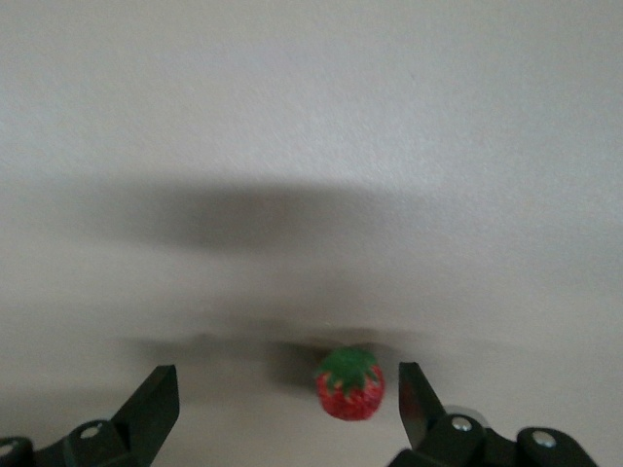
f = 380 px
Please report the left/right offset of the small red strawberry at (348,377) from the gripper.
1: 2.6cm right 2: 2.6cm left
1
